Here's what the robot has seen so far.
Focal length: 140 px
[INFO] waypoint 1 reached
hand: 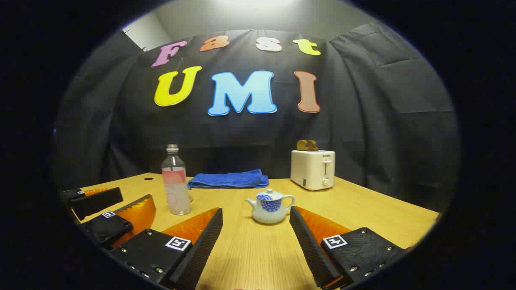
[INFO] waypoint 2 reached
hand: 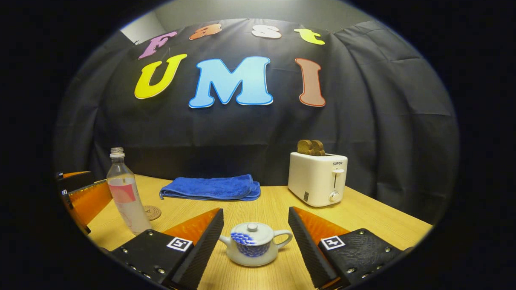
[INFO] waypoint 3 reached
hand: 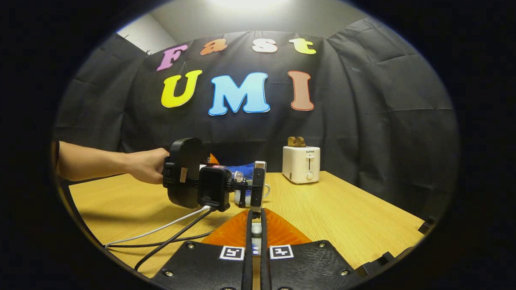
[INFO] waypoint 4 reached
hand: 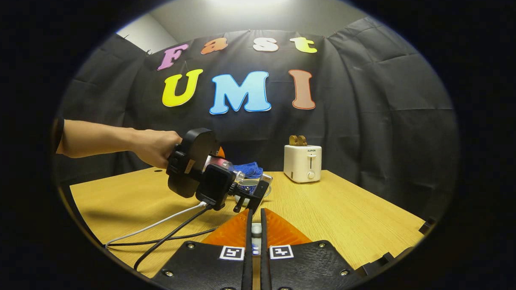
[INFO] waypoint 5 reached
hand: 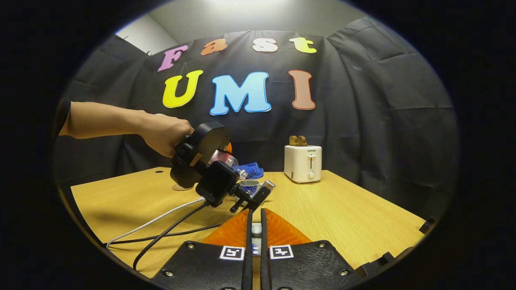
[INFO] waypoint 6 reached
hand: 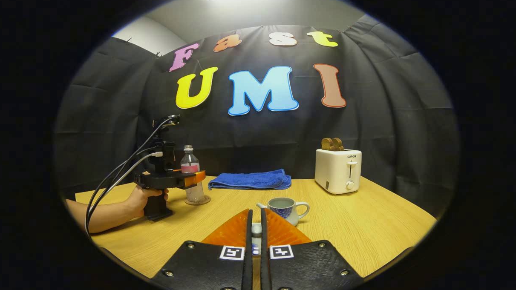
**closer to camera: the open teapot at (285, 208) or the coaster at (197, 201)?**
the open teapot

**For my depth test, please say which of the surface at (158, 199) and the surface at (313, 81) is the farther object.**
The surface at (313, 81) is the farther one.

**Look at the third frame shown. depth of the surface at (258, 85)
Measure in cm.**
Depth: 73.9 centimeters.

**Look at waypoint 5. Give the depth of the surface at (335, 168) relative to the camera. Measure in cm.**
It's about 68.9 centimeters away.

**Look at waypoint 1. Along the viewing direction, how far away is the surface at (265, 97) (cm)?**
Approximately 67.5 centimeters.

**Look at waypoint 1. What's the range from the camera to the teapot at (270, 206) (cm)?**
It's about 25.4 centimeters away.

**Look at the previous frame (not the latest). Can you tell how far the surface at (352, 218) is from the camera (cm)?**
About 20.2 centimeters.

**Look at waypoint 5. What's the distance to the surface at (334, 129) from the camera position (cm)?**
Around 70.8 centimeters.

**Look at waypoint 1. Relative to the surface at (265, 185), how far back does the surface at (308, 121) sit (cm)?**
14.7 centimeters.

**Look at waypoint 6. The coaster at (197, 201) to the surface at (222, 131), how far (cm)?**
About 42.9 centimeters, straight-line.

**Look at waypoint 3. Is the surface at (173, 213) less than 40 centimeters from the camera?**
yep

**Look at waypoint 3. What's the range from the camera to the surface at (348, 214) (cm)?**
Approximately 22.5 centimeters.

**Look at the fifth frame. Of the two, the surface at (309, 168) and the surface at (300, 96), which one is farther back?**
The surface at (300, 96) is deeper.

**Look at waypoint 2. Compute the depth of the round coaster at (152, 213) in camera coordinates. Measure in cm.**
Its depth is about 23.3 centimeters.

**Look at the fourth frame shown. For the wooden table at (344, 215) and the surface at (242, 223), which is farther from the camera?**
The wooden table at (344, 215), by depth.

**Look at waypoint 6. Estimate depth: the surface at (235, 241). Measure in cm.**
About 7.5 centimeters.

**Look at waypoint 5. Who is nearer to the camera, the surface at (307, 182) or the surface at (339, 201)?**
That's the surface at (339, 201).

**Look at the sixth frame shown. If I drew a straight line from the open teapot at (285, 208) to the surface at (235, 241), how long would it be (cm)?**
Somewhere around 17.8 centimeters.

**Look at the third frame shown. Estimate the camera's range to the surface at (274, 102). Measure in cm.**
73.8 centimeters, roughly.

